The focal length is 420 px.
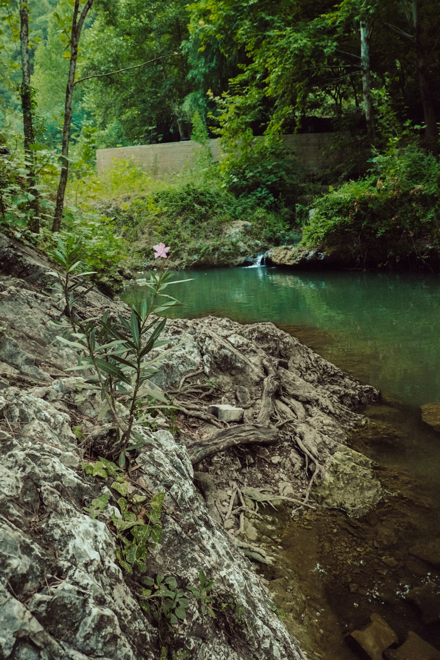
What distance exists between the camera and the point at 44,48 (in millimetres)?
43719

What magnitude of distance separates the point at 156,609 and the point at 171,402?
1706 mm

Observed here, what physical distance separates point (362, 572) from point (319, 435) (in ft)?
4.54

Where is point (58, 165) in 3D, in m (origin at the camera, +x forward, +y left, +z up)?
(4.70, 1.82, 1.85)

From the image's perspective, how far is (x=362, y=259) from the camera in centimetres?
1427

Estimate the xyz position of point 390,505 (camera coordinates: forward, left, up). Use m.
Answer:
(3.11, -1.27, -1.30)

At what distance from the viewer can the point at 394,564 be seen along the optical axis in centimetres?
259

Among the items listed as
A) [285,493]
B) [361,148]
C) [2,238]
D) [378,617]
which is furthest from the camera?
[361,148]

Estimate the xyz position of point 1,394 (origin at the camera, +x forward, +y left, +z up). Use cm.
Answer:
(183, 96, -28)

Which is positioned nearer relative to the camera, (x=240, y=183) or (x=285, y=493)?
(x=285, y=493)

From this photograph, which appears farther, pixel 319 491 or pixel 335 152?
pixel 335 152

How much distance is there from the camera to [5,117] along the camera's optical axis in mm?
6773

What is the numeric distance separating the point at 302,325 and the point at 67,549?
7.10 metres

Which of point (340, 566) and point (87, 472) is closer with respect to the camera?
point (87, 472)

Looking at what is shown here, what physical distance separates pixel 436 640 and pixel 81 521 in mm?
1957

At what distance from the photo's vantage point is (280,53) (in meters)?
16.1

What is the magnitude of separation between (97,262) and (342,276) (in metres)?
9.17

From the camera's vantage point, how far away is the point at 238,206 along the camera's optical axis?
2169cm

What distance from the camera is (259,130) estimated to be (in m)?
25.3

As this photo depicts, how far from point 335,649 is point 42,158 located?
216 inches

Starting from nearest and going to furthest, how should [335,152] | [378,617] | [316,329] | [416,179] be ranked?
[378,617], [316,329], [416,179], [335,152]

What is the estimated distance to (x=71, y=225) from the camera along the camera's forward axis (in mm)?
5719

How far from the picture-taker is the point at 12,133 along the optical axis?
16.4ft
